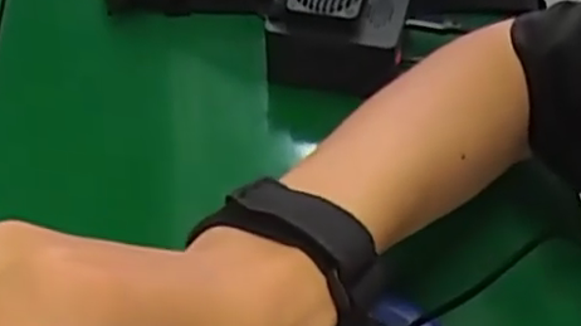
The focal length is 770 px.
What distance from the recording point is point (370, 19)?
1.471 feet

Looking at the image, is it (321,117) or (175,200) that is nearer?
(321,117)

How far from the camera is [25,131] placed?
0.605 m

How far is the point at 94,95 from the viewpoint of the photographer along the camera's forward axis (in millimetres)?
590

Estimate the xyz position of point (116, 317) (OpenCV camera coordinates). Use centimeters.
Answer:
(-3.8, 3.4, 16.3)

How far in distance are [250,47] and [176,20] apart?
0.056 metres

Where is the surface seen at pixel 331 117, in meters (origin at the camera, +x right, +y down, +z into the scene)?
(0.025, -0.028, 0.489)

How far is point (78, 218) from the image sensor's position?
654mm

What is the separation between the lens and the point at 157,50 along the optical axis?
1.835 feet

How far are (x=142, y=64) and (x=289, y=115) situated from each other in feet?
0.453

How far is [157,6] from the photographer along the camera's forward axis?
0.522m

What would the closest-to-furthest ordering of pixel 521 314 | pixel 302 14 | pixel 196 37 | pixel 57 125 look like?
pixel 521 314 < pixel 302 14 < pixel 196 37 < pixel 57 125

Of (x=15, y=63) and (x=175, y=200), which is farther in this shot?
(x=175, y=200)

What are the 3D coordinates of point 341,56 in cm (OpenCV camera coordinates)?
(2.9, -6.1, 45.3)

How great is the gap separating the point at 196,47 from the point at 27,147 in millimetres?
174

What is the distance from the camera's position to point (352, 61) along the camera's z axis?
0.455 metres

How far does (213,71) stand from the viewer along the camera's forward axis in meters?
0.574

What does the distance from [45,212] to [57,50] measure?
156mm

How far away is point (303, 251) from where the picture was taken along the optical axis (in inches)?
9.20

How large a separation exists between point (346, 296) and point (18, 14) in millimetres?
411

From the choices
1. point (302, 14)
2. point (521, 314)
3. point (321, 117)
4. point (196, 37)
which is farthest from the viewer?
point (196, 37)

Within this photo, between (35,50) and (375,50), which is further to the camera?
(35,50)

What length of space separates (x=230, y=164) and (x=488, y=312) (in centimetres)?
30.2
